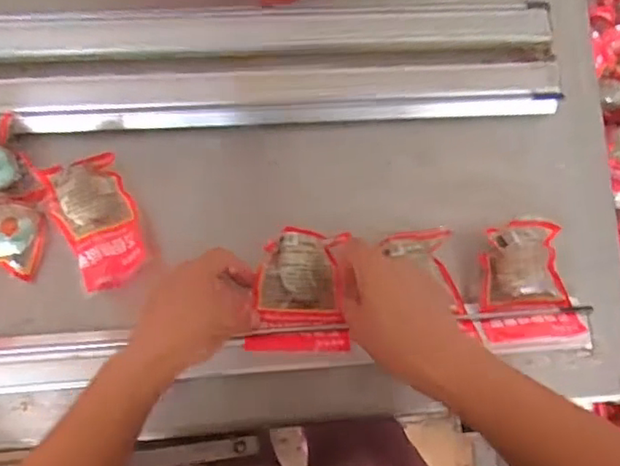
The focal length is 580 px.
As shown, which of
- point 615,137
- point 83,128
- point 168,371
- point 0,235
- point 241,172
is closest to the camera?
point 168,371

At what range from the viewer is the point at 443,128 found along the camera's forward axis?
1.914ft

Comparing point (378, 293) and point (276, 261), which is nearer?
point (378, 293)

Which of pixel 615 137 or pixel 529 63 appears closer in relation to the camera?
pixel 529 63

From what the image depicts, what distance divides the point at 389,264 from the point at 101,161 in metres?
0.27

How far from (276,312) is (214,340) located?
92 millimetres

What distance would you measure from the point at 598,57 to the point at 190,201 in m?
0.68

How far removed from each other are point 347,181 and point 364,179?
18 mm

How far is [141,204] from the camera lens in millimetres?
569

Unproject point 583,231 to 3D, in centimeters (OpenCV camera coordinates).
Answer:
(28.6, -0.1, 60.5)

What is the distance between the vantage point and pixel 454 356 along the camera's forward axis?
38.4 centimetres

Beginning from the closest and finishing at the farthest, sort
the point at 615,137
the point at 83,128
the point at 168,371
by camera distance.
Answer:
1. the point at 168,371
2. the point at 83,128
3. the point at 615,137

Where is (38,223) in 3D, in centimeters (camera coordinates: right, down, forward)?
(-23.9, -0.9, 50.9)

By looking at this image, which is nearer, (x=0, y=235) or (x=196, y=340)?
(x=196, y=340)

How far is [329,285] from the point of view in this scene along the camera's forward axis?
51.8cm

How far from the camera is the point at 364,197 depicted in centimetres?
60.6

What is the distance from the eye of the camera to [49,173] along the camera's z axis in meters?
0.53

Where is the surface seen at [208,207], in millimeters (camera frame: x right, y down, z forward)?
(-104, -26, 593)

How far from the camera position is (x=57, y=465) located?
32.0cm

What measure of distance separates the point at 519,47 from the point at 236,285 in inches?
15.03

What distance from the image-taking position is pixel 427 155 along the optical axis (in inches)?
23.19

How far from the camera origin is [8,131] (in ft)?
1.68

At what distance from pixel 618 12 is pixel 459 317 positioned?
2.082 feet
